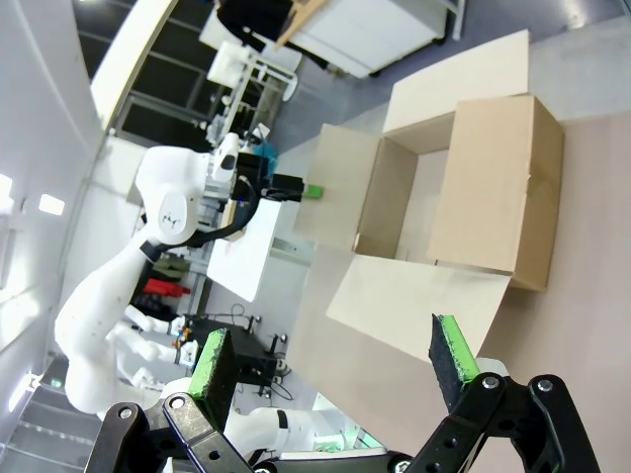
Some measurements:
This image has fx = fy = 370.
the camera and point (175, 88) more than 3 meters apart? (yes/no)
Answer:
yes
Which has the larger depth value, point (449, 248) or point (120, 81)?
Answer:
point (120, 81)
What is the distance between point (120, 81) and point (175, 88), measured point to point?
Answer:
approximately 0.81 meters
